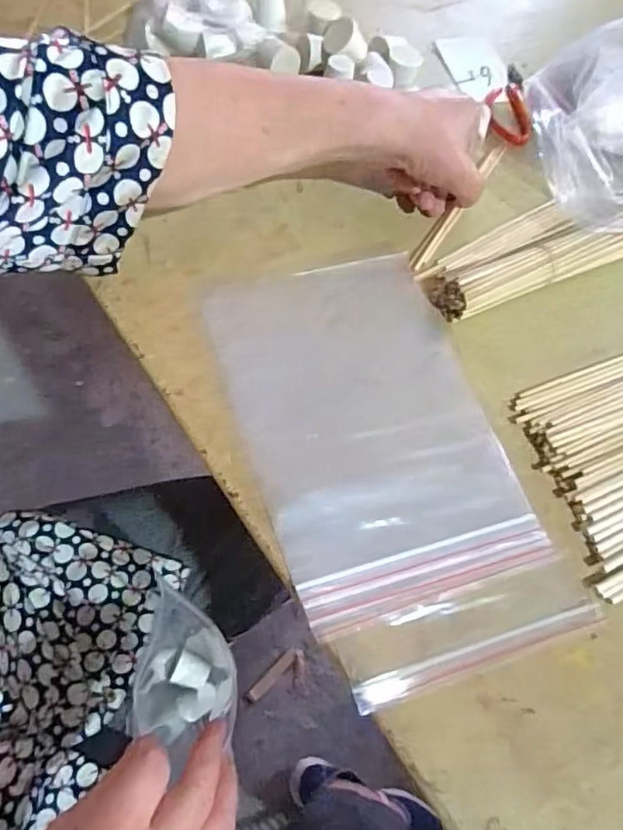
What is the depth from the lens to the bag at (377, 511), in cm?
36.6
